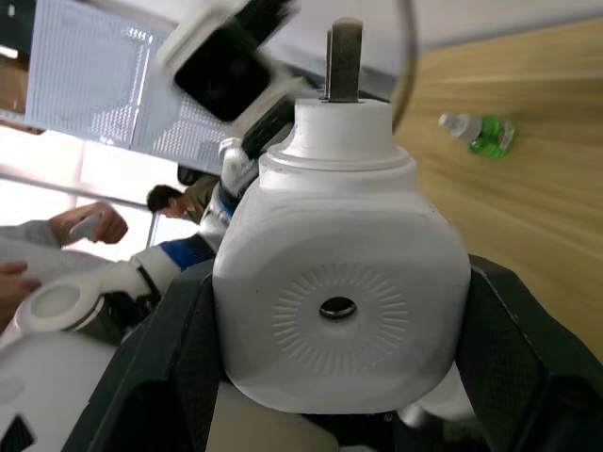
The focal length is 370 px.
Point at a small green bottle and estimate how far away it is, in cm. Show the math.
Pixel: (488, 136)
Edges: (470, 150), (480, 116)
Size in the image = sqrt((480 - 470)^2 + (150 - 116)^2) = 35 px
Actual size: about 3.8 cm
Distance from the camera = focal length * actual size / size in the image = 370 * 3.8 / 35 = 40.2 cm
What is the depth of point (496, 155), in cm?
39.6
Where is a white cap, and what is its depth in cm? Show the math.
Pixel: (465, 127)
Edges: (460, 114), (460, 138)
Size in the image = 138 - 114 = 24 px
Actual size: about 2.5 cm
Distance from the camera = focal length * actual size / size in the image = 370 * 2.5 / 24 = 38.5 cm
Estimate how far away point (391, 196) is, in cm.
7.6
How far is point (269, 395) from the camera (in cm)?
8.9
